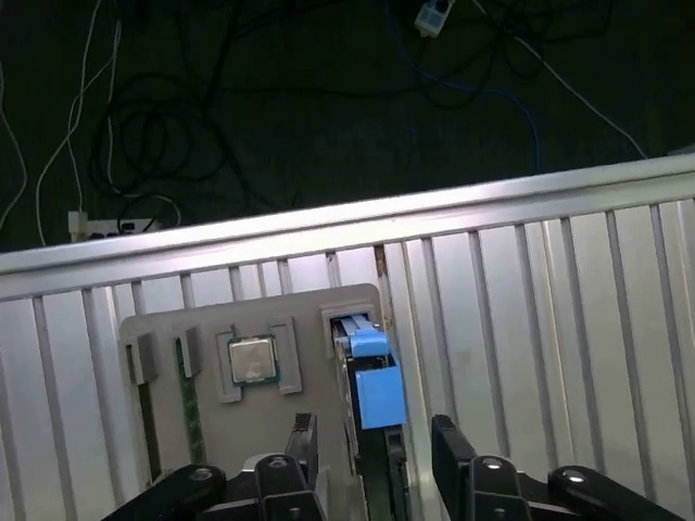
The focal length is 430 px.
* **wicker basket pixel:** Wicker basket not found
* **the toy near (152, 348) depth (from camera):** No toy in this image
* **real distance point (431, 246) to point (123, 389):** 27.7 centimetres
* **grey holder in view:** 1
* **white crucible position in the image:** Not found
